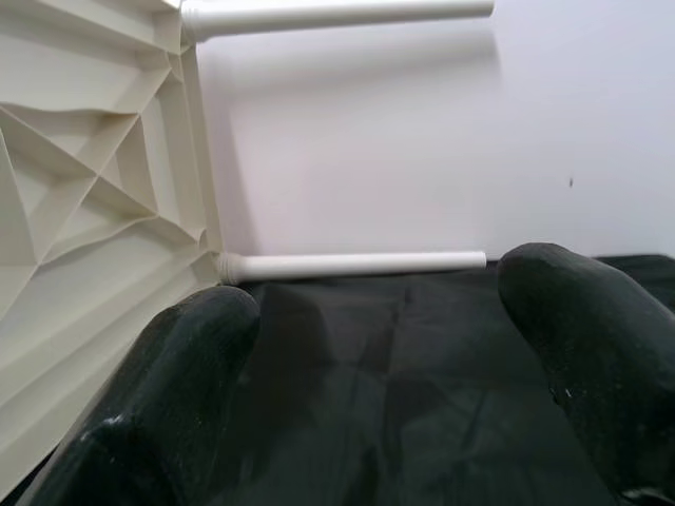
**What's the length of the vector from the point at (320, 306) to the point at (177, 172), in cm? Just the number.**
22.3

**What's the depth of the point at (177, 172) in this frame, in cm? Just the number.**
48.3

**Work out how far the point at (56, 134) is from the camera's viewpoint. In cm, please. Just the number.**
29.2

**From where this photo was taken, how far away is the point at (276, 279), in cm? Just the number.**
60.9

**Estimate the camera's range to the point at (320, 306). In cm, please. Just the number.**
48.9

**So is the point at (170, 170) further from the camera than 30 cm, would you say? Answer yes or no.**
yes

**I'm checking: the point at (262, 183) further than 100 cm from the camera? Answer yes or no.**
no

